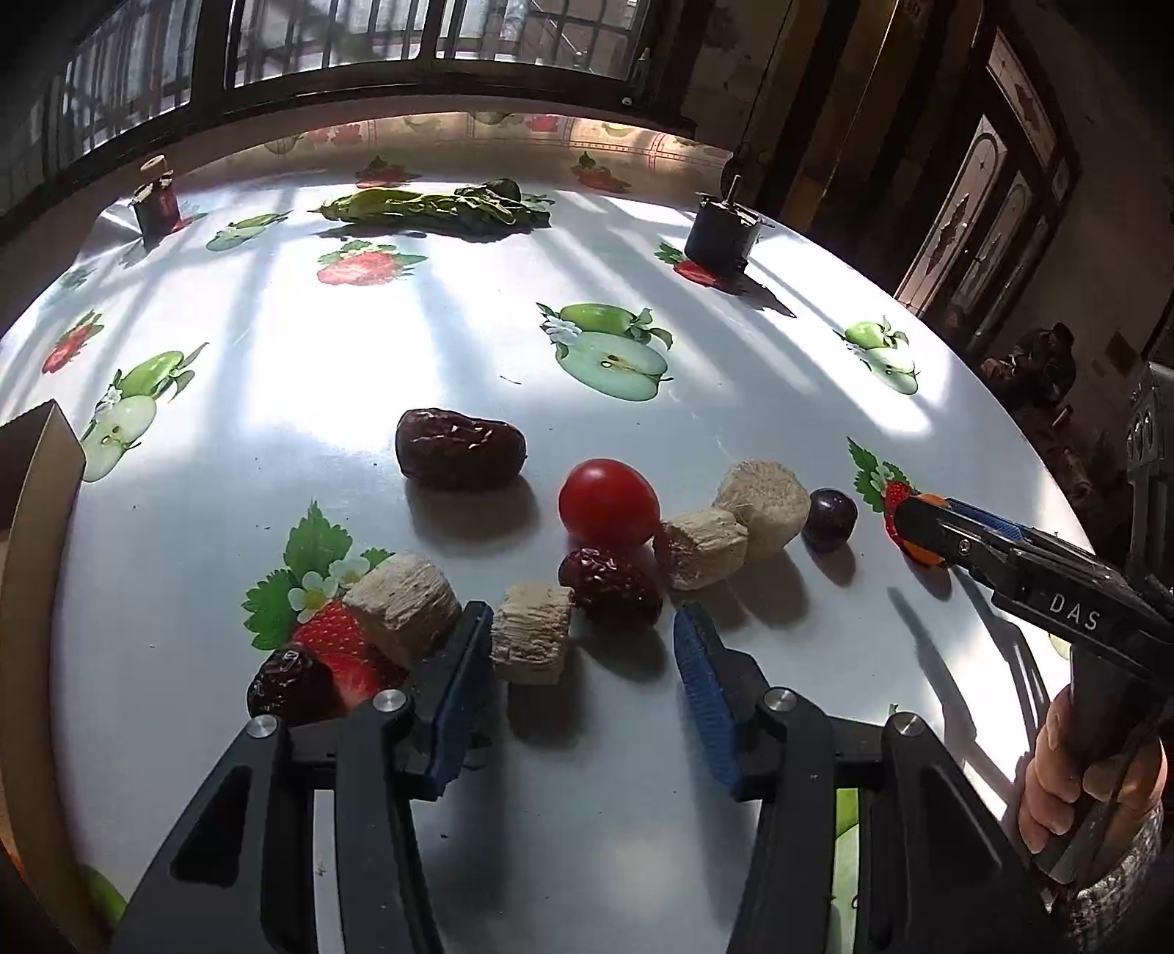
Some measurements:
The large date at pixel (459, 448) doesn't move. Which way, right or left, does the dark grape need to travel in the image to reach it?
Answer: left
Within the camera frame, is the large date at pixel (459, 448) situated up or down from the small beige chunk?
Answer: up
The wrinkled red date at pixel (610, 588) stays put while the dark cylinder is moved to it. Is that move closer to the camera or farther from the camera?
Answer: closer
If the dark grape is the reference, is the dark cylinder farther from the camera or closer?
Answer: farther
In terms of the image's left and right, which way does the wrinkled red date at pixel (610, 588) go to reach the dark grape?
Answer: right
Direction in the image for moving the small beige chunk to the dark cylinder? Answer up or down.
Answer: up
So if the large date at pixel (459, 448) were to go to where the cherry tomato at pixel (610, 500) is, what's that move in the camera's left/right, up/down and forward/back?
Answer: 1.8 inches to the right, then 0.6 inches down, then 0.2 inches back
